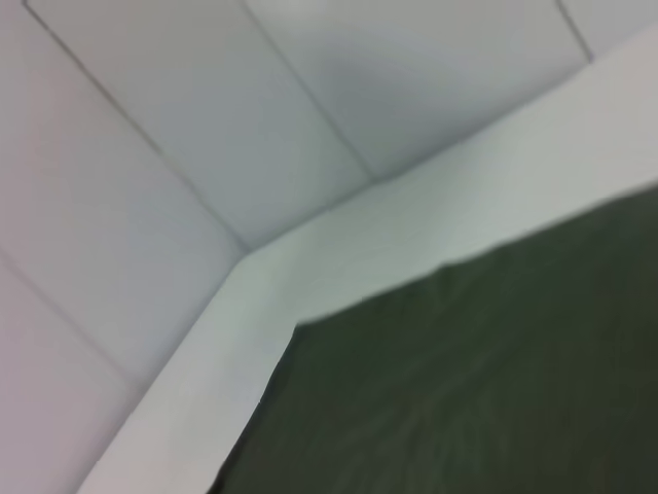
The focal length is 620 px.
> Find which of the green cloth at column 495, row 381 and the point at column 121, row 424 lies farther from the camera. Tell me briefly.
I'd go with the point at column 121, row 424.
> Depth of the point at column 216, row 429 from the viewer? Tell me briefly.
Maybe 0.787 meters.
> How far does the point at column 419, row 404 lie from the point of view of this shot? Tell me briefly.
Its depth is about 0.542 meters.
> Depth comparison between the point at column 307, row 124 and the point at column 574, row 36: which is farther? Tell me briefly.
My answer is the point at column 307, row 124.
